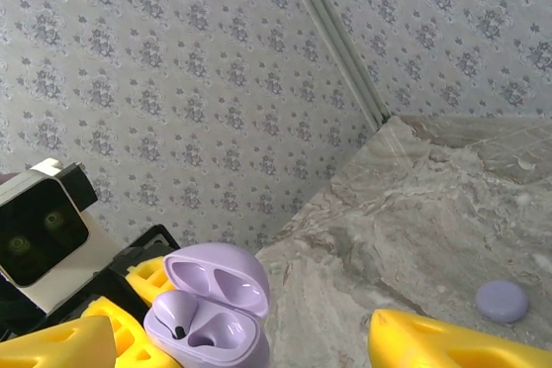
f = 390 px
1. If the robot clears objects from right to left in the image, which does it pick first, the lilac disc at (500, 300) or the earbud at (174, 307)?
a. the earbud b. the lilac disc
b
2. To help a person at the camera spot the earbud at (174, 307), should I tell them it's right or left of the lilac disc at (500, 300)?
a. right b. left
b
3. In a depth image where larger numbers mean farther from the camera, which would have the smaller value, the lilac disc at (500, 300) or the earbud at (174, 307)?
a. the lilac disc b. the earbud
b
